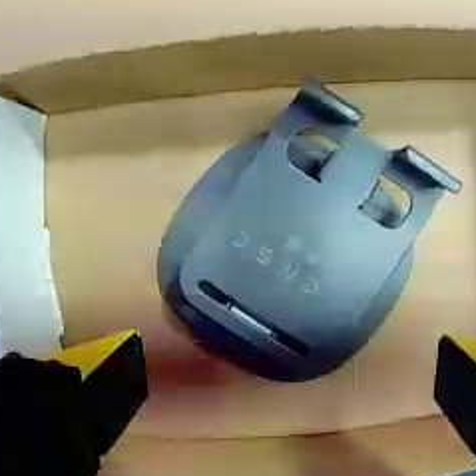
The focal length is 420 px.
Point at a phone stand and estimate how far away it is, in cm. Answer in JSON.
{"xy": [293, 255], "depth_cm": 12.9}
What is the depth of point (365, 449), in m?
0.133
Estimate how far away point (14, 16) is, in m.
0.091
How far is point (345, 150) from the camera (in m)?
0.128
